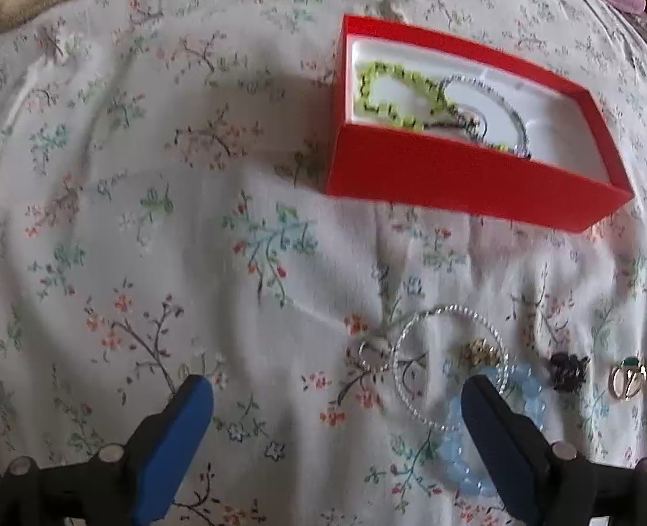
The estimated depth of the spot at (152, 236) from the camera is 170 millimeters.
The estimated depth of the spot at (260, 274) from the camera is 162 millimeters.
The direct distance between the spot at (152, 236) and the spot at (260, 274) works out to 64 millimeters.
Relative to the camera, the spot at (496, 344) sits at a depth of 167 millimeters.
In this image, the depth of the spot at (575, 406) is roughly 156 millimeters.
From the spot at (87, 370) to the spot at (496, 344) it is 212 millimeters.
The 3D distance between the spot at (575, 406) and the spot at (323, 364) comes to 152 millimeters.
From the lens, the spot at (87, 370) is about 143 millimeters away.
